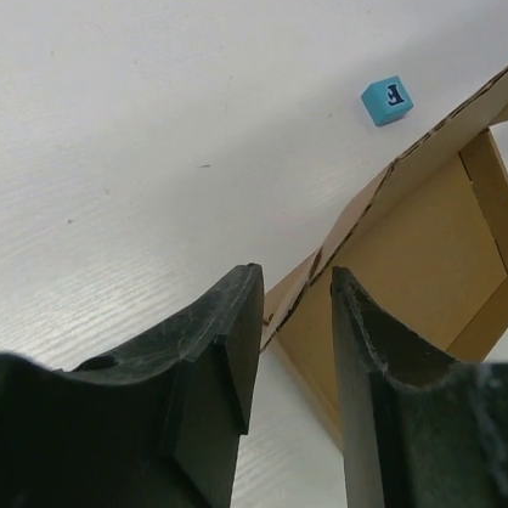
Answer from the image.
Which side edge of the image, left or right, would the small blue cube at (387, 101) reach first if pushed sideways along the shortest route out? right
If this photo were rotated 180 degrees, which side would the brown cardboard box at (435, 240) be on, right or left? left
